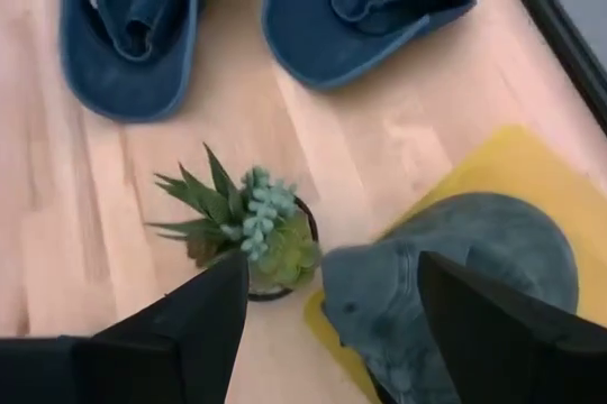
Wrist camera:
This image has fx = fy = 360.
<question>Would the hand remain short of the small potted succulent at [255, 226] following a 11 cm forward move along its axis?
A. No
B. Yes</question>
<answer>B</answer>
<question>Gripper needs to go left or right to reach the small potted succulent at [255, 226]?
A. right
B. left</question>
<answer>B</answer>
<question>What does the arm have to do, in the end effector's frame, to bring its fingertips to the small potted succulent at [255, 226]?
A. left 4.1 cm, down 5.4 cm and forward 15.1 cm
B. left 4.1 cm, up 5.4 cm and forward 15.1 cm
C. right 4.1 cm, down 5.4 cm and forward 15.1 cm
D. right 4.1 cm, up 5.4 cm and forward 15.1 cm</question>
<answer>A</answer>
